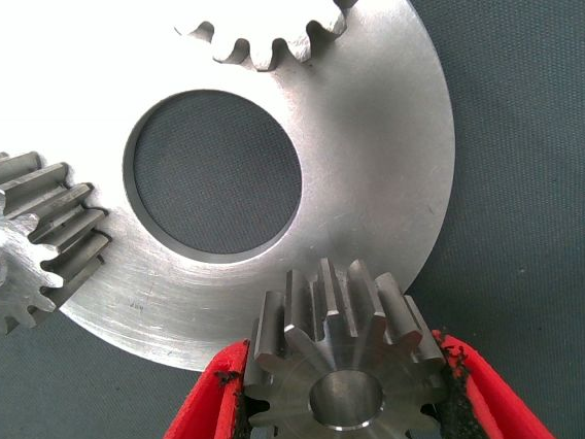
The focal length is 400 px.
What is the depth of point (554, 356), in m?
0.150
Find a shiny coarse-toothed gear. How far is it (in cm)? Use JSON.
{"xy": [36, 246], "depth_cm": 9.3}
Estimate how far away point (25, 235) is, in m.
0.092
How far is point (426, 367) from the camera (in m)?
0.079
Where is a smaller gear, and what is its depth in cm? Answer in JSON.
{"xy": [257, 23], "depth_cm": 7.6}
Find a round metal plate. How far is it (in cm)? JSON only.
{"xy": [72, 72], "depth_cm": 10.2}
